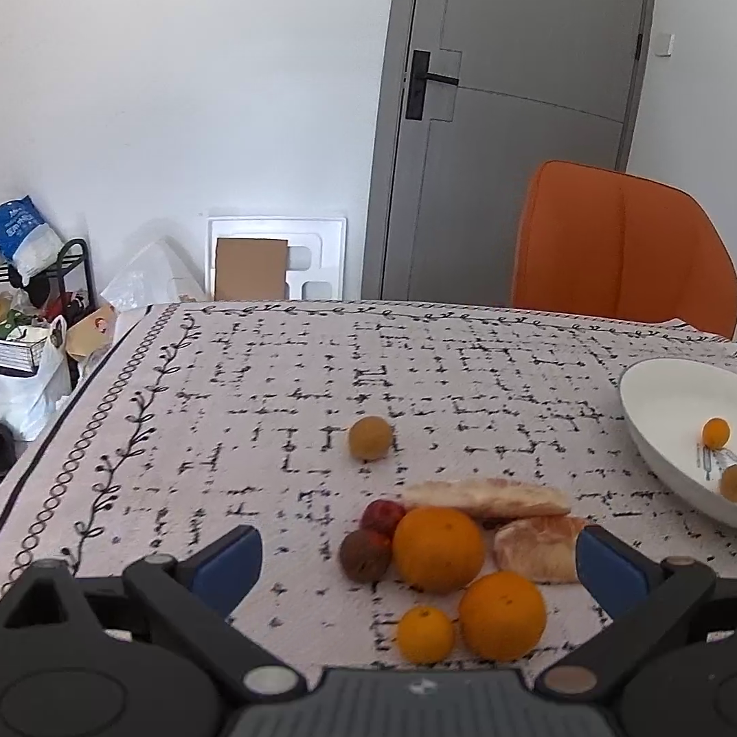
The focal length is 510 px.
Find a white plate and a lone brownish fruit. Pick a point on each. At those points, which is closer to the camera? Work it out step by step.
White plate: at (667, 406), depth ≈ 37.9 cm
Lone brownish fruit: at (371, 438), depth ≈ 29.5 cm
Comparison: 29.5 < 37.9
Closer: lone brownish fruit
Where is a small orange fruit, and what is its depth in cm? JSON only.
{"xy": [716, 432], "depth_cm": 34.4}
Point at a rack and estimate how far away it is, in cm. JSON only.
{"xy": [76, 246], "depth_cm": 142.5}
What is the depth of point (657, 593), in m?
0.081
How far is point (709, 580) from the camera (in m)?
0.082
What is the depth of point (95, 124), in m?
1.246
